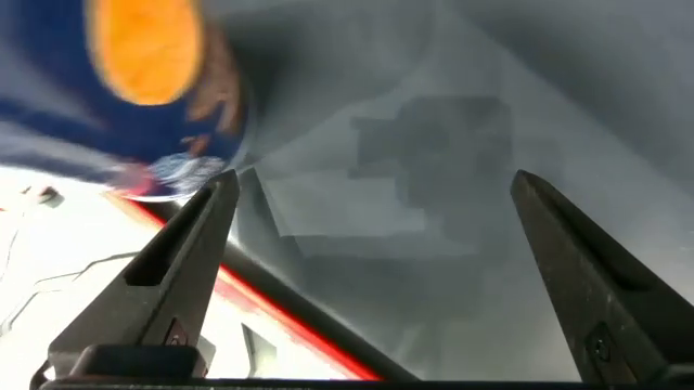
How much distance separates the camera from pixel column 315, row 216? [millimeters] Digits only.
141
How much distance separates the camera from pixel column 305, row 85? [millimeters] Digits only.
146
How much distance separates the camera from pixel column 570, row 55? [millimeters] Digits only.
165
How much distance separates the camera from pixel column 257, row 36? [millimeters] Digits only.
146
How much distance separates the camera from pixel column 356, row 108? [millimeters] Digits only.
148
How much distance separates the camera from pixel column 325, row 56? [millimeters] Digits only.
148
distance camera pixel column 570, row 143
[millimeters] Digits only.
161
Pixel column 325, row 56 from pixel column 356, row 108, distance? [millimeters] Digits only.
25
